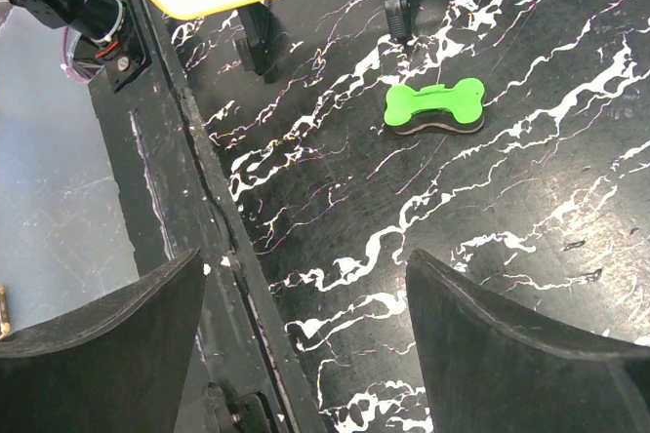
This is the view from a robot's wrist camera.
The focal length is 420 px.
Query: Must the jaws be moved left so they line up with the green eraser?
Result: No.
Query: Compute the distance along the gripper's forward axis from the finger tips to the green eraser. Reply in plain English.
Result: That'd be 17.2 cm.
